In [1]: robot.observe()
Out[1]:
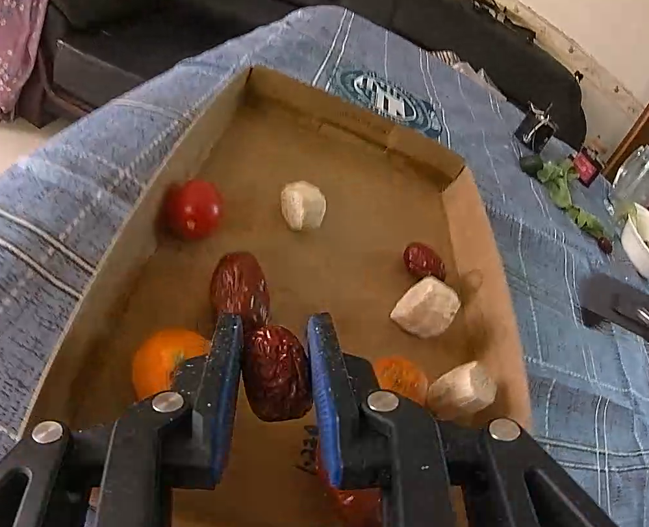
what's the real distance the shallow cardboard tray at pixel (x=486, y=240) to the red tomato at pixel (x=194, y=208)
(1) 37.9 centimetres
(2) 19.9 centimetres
(2) 19.9 centimetres
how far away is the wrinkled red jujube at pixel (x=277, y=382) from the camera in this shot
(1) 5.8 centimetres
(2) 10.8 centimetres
(2) 10.8 centimetres
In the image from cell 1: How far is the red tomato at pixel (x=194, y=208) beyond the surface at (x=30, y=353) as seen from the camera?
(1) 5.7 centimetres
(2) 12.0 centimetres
(1) 5.7 centimetres
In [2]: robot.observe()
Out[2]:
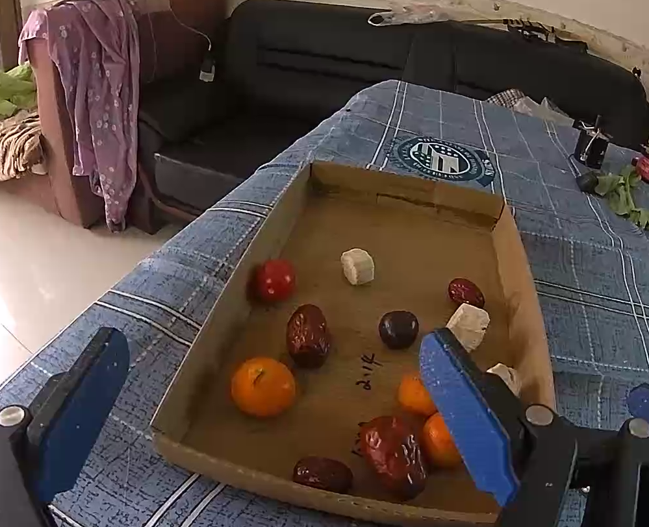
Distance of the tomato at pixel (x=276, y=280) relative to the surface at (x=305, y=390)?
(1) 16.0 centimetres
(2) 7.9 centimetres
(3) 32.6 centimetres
(2) 7.9 centimetres
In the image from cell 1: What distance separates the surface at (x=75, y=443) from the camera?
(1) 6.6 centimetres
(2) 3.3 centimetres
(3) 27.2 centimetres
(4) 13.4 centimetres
(1) 6.6 centimetres
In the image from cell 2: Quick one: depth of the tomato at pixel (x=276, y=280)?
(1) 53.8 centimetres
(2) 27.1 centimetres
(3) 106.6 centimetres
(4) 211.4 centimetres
(2) 27.1 centimetres
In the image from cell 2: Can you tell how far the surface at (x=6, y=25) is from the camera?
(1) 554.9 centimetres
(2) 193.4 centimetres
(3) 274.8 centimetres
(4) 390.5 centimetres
(2) 193.4 centimetres
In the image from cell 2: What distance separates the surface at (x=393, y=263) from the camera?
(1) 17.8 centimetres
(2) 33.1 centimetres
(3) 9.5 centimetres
(2) 33.1 centimetres
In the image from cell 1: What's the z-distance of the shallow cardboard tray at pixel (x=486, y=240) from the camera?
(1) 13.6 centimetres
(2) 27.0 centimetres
(2) 27.0 centimetres
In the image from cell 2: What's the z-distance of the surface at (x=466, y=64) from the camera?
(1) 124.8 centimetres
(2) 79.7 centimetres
(1) 124.8 centimetres
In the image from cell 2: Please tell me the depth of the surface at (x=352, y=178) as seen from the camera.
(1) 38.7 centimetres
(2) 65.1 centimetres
(1) 38.7 centimetres
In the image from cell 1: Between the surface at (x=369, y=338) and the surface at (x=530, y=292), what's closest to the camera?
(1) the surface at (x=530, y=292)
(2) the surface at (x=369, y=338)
(2) the surface at (x=369, y=338)
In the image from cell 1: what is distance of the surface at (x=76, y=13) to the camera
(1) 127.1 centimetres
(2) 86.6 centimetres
(2) 86.6 centimetres
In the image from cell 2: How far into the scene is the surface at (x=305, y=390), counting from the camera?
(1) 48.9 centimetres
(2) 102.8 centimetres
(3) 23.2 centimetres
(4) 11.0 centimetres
(3) 23.2 centimetres
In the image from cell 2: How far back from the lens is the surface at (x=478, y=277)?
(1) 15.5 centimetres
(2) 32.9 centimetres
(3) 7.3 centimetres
(2) 32.9 centimetres
